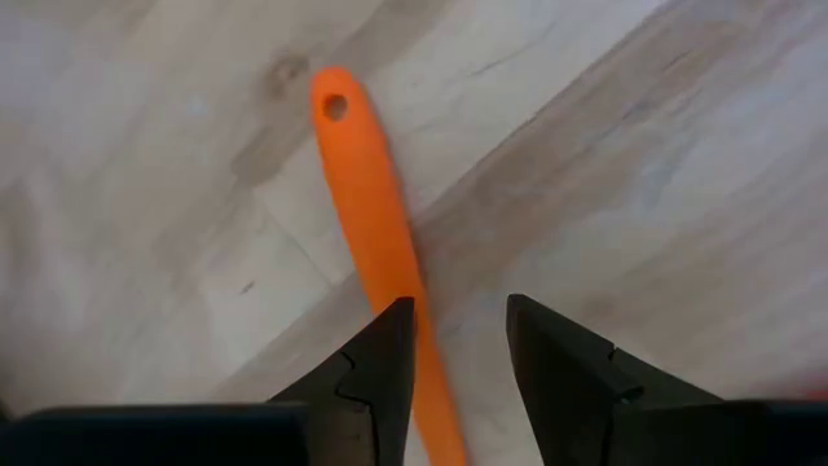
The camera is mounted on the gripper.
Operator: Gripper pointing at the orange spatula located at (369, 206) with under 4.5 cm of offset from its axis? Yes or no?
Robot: yes
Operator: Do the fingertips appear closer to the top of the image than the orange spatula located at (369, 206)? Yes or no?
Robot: no
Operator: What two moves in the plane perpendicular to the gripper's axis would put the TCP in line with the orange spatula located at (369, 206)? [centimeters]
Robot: left 2.3 cm and up 2.5 cm
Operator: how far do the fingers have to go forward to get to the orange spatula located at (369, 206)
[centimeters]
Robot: 1.1 cm
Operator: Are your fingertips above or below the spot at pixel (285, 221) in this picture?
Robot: below
